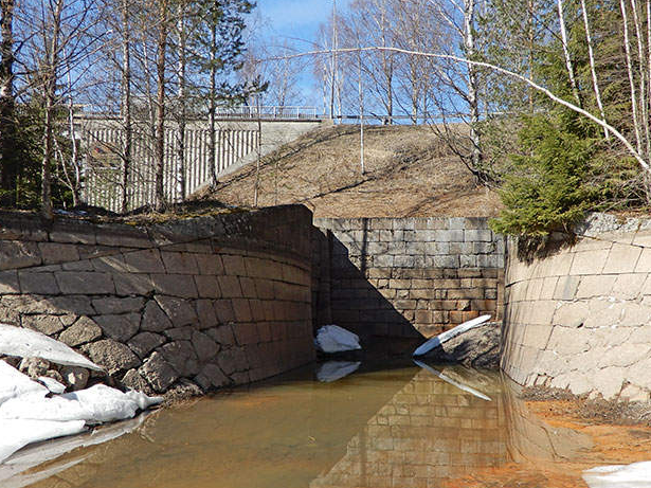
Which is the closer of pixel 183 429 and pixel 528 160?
pixel 183 429

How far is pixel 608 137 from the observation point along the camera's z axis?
27.5 ft

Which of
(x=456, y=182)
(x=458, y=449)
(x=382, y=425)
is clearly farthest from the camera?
(x=456, y=182)

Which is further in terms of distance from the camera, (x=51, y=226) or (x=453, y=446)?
(x=51, y=226)

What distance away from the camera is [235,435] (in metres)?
6.11

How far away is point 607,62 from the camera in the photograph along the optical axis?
874 centimetres

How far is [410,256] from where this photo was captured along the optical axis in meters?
16.7

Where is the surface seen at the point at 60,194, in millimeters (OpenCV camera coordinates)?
(-6138, -1148, 14731)

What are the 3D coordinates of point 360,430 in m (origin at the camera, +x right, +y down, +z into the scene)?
(0.37, 1.99, 6.57)

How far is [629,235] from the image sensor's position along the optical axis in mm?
7686

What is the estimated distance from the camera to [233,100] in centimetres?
1830

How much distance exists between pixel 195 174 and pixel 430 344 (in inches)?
539

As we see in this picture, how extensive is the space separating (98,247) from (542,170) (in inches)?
247

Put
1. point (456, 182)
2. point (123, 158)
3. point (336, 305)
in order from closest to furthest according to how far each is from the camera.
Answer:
1. point (123, 158)
2. point (336, 305)
3. point (456, 182)

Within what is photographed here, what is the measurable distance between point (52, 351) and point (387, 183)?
18015 millimetres

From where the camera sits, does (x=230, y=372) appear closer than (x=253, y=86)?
Yes

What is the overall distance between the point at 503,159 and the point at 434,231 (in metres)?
2.71

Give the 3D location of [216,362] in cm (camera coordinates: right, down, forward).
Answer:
(-155, 169, 886)

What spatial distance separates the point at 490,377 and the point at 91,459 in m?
7.89

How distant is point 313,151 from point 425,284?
458 inches

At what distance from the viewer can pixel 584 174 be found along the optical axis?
28.5 feet

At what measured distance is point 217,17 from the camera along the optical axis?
52.4 feet

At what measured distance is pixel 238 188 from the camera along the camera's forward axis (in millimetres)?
23661
